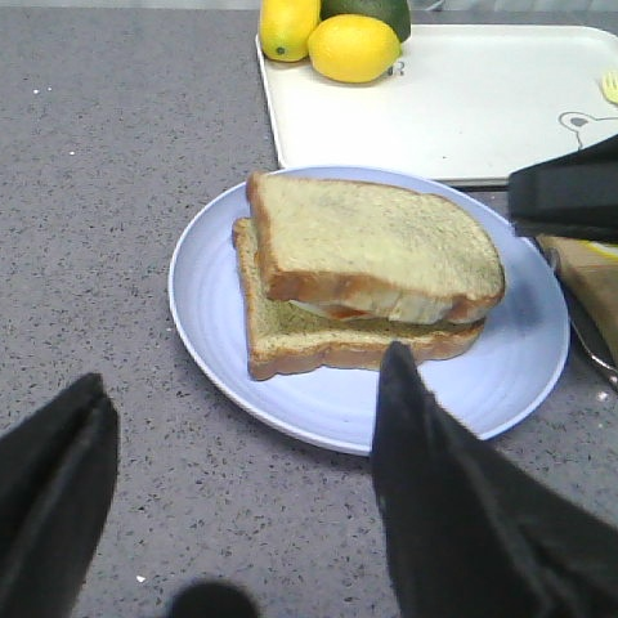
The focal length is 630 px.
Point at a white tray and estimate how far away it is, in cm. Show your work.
Location: (487, 102)
Endpoints: (268, 105), (617, 105)
Size in pixels = 617 − 268 = 349 px
Real size ≈ 31.8 cm
Depth = focal length × real size / size in pixels = 630 × 31.8 / 349 = 57.4 cm
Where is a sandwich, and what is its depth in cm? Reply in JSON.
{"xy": [353, 267], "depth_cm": 32.5}
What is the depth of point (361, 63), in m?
0.56
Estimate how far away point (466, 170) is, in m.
0.50
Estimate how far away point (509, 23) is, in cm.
71.4
